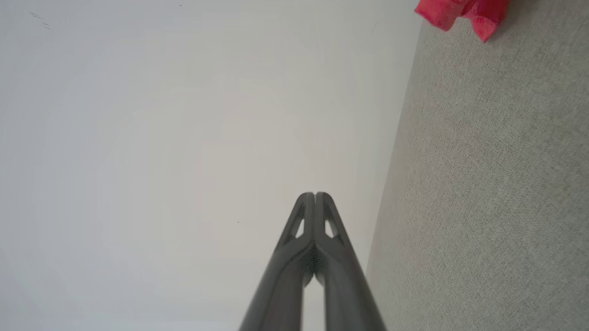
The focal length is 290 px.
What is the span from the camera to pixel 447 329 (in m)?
0.212

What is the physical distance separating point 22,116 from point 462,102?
767 millimetres

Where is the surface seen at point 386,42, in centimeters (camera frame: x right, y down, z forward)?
(17.6, -23.5, 53.7)

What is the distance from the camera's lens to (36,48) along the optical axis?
54.0cm

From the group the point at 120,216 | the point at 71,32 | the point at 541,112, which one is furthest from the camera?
the point at 120,216

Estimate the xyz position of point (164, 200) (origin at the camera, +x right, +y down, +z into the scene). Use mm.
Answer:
(-292, 79, 657)

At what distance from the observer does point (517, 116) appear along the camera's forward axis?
0.148 metres

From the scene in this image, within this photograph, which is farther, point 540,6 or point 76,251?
point 76,251

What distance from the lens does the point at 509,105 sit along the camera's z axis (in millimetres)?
154

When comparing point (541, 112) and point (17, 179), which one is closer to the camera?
point (541, 112)

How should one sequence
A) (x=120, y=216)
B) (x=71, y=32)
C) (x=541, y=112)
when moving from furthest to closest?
(x=120, y=216) > (x=71, y=32) > (x=541, y=112)

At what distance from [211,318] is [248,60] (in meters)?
0.702

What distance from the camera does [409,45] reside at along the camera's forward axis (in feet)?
1.757

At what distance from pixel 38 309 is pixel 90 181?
1.535 feet

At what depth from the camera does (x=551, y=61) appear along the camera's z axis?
5.03 inches

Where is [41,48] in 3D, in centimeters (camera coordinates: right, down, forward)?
(-46.4, -21.5, 54.0)

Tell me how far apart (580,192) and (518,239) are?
4.3 centimetres

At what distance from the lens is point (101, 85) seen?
0.569 metres

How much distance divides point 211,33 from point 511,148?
1.723 feet

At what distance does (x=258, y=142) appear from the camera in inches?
23.67

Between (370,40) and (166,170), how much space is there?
49.5 centimetres

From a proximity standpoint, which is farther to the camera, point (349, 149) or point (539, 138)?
point (349, 149)

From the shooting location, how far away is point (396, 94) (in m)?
0.569
